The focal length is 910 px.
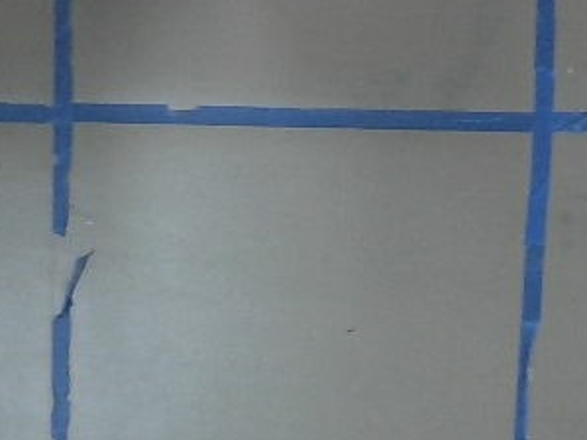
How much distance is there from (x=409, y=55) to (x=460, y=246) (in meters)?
0.10

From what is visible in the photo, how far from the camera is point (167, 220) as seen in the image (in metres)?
0.48

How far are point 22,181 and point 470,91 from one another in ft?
0.77

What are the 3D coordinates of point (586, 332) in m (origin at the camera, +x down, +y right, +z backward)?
(0.058, 0.149, -0.460)

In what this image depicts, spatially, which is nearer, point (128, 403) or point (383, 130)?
point (383, 130)

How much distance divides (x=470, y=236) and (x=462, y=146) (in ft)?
0.15

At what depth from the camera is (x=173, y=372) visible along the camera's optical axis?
0.49 m

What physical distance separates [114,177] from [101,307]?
0.07 m

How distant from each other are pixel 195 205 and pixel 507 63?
0.17 m

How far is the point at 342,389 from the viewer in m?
0.48

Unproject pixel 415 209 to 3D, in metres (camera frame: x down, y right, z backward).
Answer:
(-0.005, 0.062, -0.462)

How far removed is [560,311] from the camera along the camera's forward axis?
0.46 metres

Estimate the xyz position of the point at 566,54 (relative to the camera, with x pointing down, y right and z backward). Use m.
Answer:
(-0.082, 0.135, -0.444)

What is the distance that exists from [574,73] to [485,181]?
0.226 ft

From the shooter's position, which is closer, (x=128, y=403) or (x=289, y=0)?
(x=289, y=0)

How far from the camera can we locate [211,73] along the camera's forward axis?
0.47 m

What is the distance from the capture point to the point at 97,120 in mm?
474

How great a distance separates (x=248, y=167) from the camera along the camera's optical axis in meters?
0.47

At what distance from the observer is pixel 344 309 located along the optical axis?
0.47 meters

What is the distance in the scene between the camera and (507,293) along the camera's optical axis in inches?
18.18
